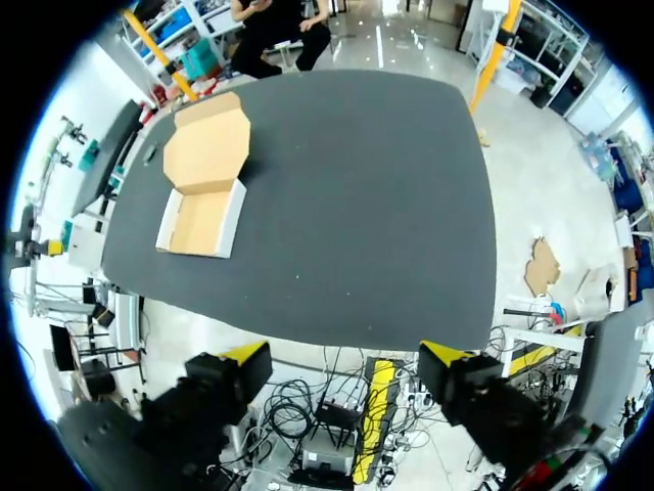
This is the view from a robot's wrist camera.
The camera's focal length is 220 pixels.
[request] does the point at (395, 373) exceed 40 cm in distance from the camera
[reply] Yep.
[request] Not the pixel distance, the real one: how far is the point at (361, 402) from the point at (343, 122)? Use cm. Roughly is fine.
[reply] Between the point at (361, 402) and the point at (343, 122), the distance is 111 cm.
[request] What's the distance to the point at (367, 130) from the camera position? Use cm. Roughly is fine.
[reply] The distance between the lens and the point at (367, 130) is 38 cm.
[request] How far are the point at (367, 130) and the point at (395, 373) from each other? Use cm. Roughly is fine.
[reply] The vector from the point at (367, 130) to the point at (395, 373) has a length of 104 cm.
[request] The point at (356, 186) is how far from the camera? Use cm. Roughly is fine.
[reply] The depth of the point at (356, 186) is 36 cm.
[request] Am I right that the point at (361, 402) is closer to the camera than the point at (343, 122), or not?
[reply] Nope.
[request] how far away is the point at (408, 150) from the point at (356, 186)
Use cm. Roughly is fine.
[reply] Going straight from the point at (356, 186) to the point at (408, 150) covers 14 cm.
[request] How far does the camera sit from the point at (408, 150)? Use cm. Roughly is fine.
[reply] From where the picture was taken, the point at (408, 150) is about 37 cm away.
